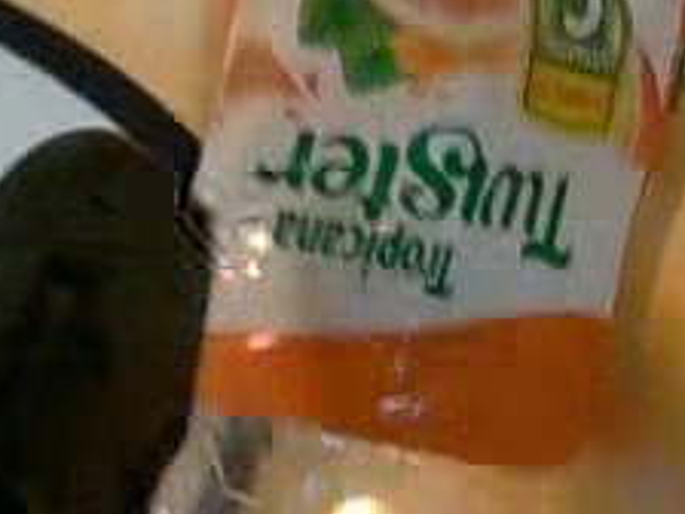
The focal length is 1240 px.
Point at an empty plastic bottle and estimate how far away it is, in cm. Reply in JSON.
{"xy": [469, 65], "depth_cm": 13.2}
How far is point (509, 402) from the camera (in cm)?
13.9
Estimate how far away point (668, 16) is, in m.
0.14
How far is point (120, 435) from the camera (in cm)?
7.8
